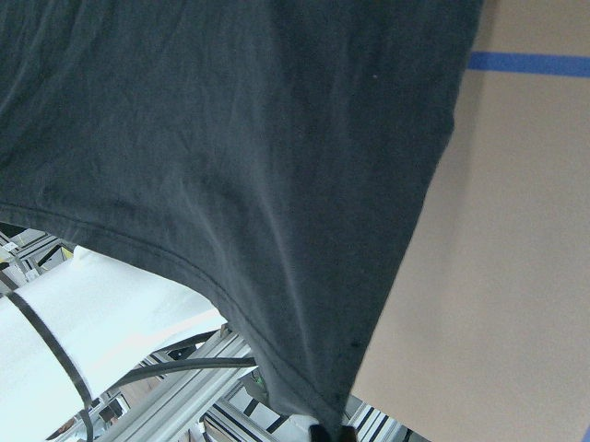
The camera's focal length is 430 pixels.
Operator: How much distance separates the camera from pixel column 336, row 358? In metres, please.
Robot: 0.163
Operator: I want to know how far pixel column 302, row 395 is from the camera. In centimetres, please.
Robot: 16.1
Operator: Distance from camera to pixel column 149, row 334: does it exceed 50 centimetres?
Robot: nope
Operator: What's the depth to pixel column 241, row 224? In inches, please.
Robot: 8.8
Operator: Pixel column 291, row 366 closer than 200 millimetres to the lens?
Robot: yep
